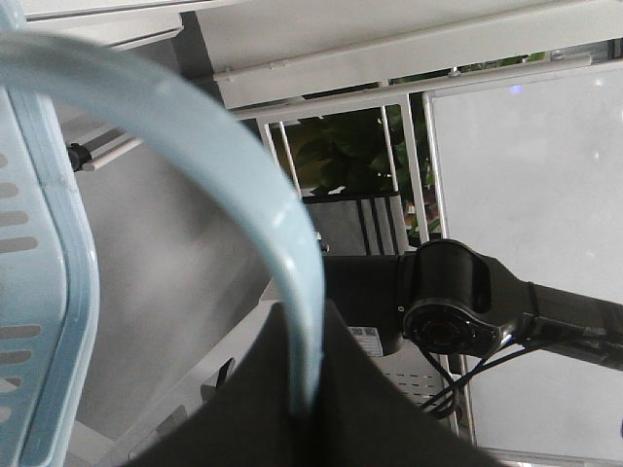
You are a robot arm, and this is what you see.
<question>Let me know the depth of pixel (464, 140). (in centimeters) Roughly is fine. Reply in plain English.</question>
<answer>107 cm from the camera.</answer>
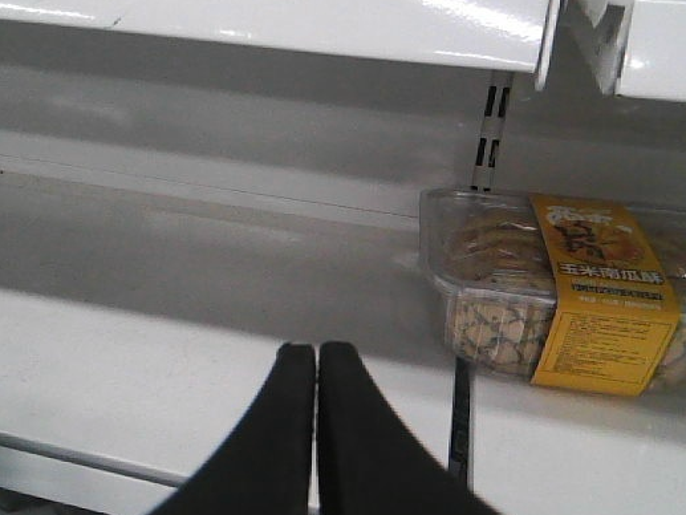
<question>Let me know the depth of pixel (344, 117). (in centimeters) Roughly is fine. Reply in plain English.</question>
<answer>62 cm from the camera.</answer>
